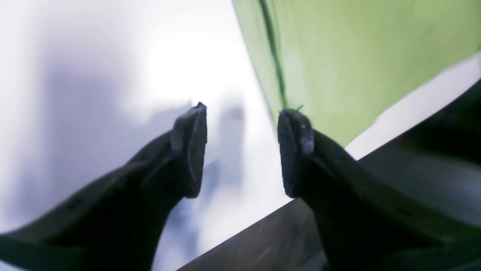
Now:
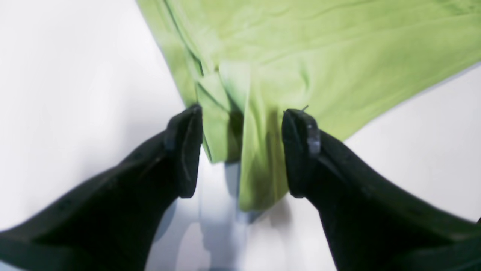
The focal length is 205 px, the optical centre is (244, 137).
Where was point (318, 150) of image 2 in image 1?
on the gripper
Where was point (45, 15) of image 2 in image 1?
out of view
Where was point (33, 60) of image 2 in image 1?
out of view
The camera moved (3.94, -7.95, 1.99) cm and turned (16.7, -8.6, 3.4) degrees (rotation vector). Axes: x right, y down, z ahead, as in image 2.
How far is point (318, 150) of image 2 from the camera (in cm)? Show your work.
Match in image 1: it moves with the camera, so can't triangulate
Depth by eye ≈ 7.8 cm
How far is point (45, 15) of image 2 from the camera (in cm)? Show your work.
Match in image 1: out of view, so can't triangulate
Depth by eye ≈ 14.1 cm
